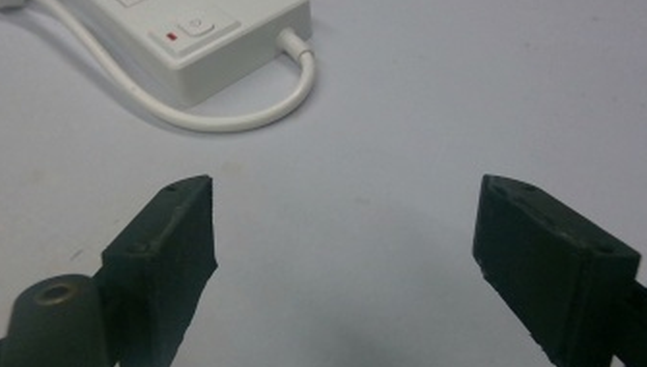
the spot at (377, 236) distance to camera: 16.5 centimeters
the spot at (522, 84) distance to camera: 21.5 centimeters
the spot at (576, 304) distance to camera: 7.0 centimeters
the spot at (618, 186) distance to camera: 17.8 centimeters
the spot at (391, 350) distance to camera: 14.1 centimeters
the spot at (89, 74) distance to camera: 22.3 centimeters
